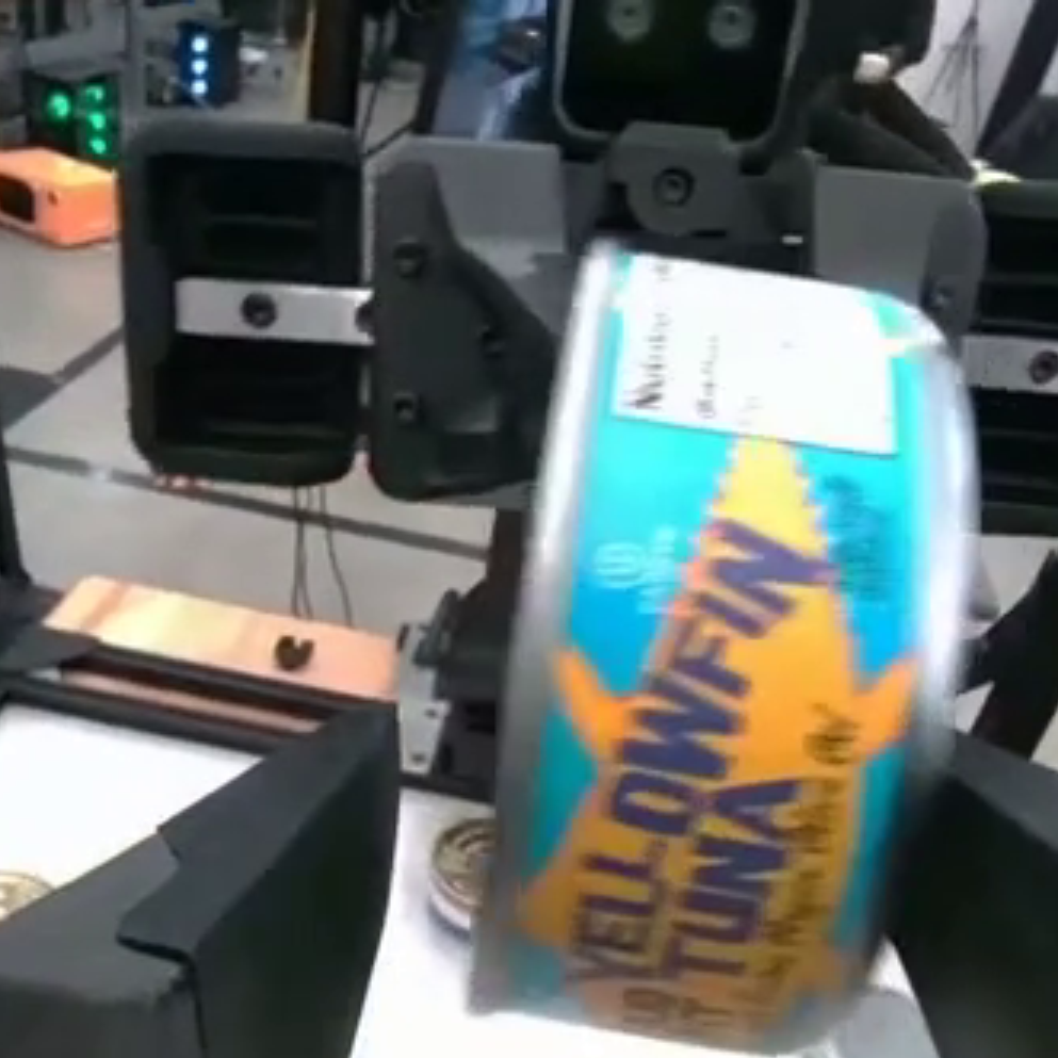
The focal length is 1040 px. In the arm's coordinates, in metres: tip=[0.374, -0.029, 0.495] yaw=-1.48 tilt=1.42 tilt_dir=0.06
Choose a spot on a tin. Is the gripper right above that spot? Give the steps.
Tin: at (730, 644)
Spot straight below the gripper: (625, 766)
Gap right in the picture ~ -0.001 m
Gap up in the picture ~ -0.023 m (measured in the arm's xy plane; from this camera angle, the point appears above the landing spot)
Picture right, in the arm's axes = (cos(yaw), sin(yaw)) = (cos(-1.48), sin(-1.48)) = (0.091, -0.996)
Picture up, in the arm's axes = (-sin(yaw), cos(yaw)) = (0.996, 0.091)
Move = gap right * picture right + gap up * picture up = -0.001 * (0.091, -0.996) + (-0.023) * (0.996, 0.091) = (-0.023, -0.001) m
Target = tip + move = (0.374, -0.029) + (-0.023, -0.001) = (0.351, -0.030) m
Distance to move = sqrt((-0.023)**2 + (-0.001)**2) = 0.023 m
Lined up (within 0.02 m)? 0.023 >= 0.02, so no
